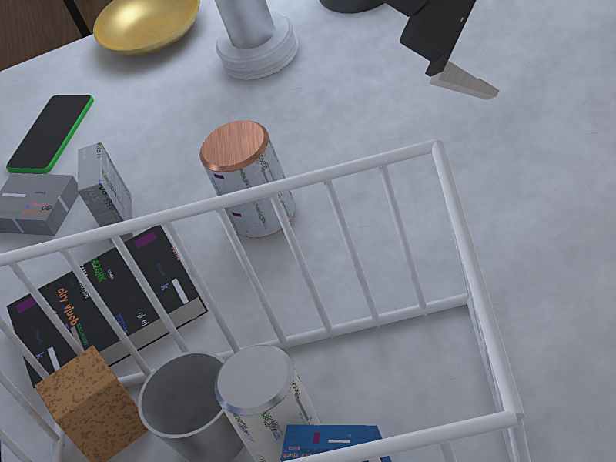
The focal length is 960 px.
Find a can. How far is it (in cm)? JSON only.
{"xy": [263, 399], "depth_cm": 74.2}
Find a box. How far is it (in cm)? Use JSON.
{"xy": [36, 202], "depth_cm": 112.7}
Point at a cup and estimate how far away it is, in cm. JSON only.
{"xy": [189, 408], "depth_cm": 88.2}
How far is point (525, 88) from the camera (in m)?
1.078
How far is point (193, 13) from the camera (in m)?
1.292
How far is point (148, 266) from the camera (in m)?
1.008
